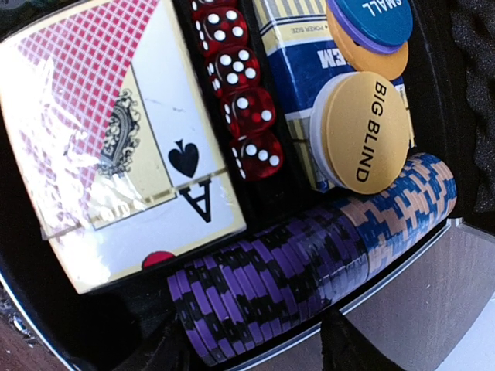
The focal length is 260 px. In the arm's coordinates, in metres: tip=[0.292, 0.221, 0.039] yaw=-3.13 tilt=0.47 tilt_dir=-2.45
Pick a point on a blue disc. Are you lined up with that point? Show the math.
Blue disc: pixel (384, 21)
Where the gripper would land: (255, 324)
Gap right in the image: about 0.052 m
Gap up in the image: about 0.119 m
Image right, in the arm's axes = (cos(yaw), sin(yaw)) = (cos(-3.13), sin(-3.13)) = (-1.000, -0.012)
Image up, in the arm's axes = (-sin(yaw), cos(yaw)) = (0.012, -1.000)
Move = gap right * image right + gap up * image up = 0.052 * (-1.000, -0.012) + 0.119 * (0.012, -1.000) = (-0.051, -0.120) m
New position = tip + move = (0.292, 0.221) + (-0.051, -0.120) = (0.241, 0.101) m
Length of the move = sqrt((-0.051)^2 + (-0.120)^2) = 0.130 m
Lined up (within 0.02 m)? 0.130 >= 0.02, so no
